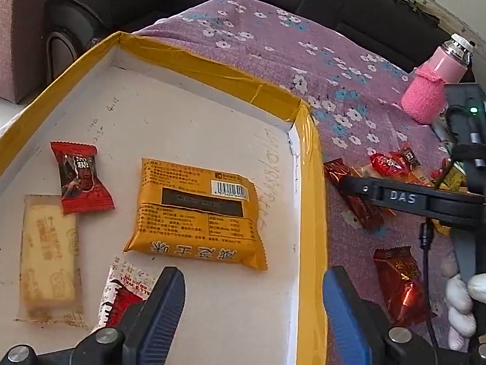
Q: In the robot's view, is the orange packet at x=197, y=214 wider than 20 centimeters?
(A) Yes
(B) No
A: B
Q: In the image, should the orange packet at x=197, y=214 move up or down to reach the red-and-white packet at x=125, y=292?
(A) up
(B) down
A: B
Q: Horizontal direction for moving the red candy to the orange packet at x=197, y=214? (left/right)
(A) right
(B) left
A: A
